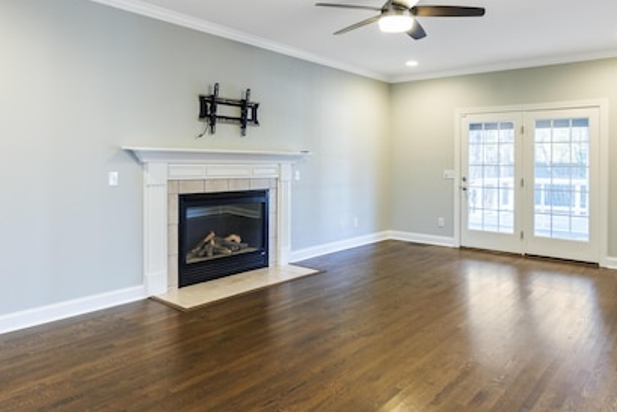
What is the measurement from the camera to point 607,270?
5.36 m

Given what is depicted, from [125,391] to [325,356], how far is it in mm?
1223

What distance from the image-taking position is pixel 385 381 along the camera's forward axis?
2.82 meters

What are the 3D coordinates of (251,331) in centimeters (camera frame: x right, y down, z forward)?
(-43, 96, 364)

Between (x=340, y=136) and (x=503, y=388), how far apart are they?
14.5 feet

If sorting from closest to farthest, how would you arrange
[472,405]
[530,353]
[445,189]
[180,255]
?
[472,405] → [530,353] → [180,255] → [445,189]

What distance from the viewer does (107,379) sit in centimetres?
292

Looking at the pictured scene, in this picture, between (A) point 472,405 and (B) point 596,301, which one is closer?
(A) point 472,405

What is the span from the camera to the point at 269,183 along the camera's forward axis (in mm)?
5551

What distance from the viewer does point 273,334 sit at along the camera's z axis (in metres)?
3.58

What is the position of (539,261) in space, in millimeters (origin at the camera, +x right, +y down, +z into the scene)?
(3027, 720, 5818)

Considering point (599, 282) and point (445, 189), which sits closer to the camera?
point (599, 282)

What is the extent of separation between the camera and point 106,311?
4.11 meters

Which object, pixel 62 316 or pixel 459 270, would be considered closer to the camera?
pixel 62 316

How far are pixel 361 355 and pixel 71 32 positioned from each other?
3.46m

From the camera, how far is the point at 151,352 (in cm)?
329

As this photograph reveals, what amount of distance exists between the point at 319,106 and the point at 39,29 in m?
3.40

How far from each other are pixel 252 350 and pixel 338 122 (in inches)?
156

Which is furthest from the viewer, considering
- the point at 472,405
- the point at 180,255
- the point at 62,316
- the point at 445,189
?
the point at 445,189

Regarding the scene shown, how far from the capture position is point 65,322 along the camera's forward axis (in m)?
3.87

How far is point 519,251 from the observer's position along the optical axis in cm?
621

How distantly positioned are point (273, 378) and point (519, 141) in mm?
4851

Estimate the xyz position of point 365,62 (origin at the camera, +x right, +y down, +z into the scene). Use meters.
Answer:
(0.82, -2.05, 6.23)
